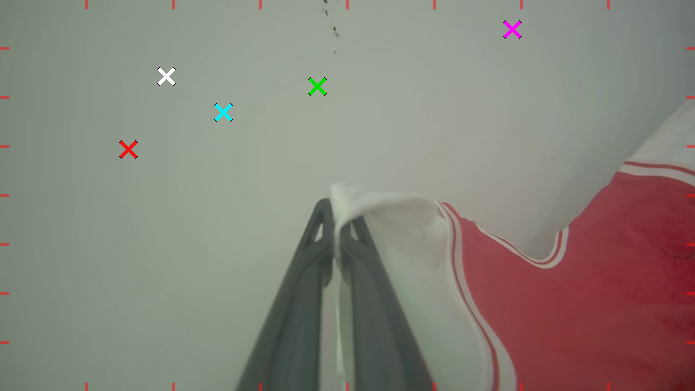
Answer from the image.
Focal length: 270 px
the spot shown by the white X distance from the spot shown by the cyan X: 2.3 inches
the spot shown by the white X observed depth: 9.2 inches
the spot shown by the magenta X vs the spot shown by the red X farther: the spot shown by the magenta X
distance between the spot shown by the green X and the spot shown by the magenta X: 8.9 inches
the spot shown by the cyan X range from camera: 9.7 inches
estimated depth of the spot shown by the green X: 10.1 inches
